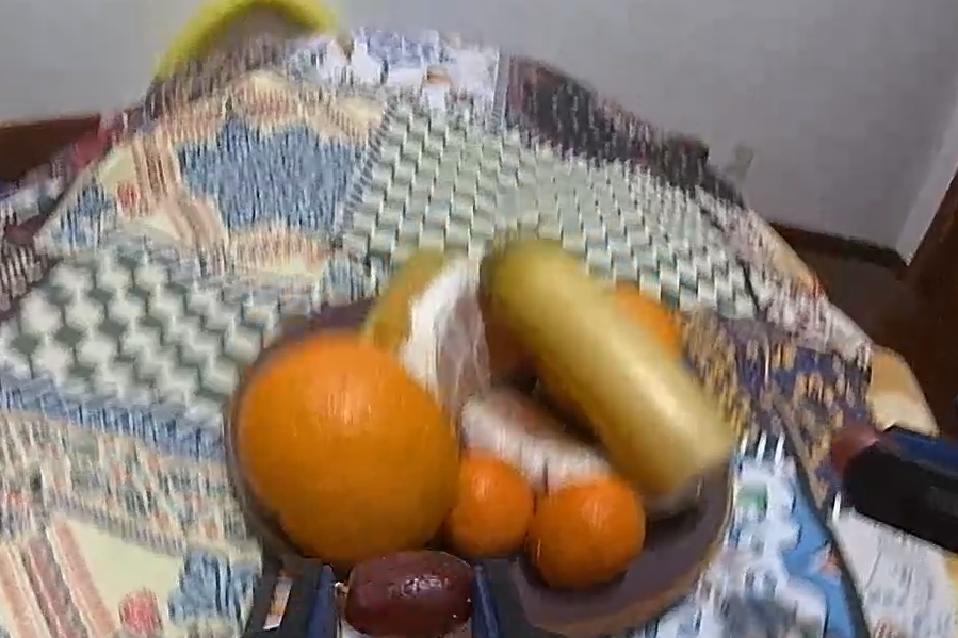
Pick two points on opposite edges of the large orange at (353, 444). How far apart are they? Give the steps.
Real size ≈ 5.3 cm
Opposite edges: (269, 510), (424, 390)
Apparent size = √((424 - 269)² + (510 - 390)²) = 196 px
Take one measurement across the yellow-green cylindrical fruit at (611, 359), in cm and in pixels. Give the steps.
Real size ≈ 3.6 cm
Opposite edges: (564, 396), (649, 331)
Apparent size = √((649 - 564)² + (396 - 331)²) = 107 px
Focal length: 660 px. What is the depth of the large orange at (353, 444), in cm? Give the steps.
Depth = focal length × real size / apparent size = 660 × 5.3 / 196 = 17.8 cm
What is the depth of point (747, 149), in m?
1.519
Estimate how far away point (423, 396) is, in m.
0.181
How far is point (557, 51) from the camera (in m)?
1.291
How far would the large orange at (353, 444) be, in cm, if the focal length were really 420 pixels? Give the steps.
Depth = focal length × real size / apparent size = 420 × 5.3 / 196 = 11.4 cm
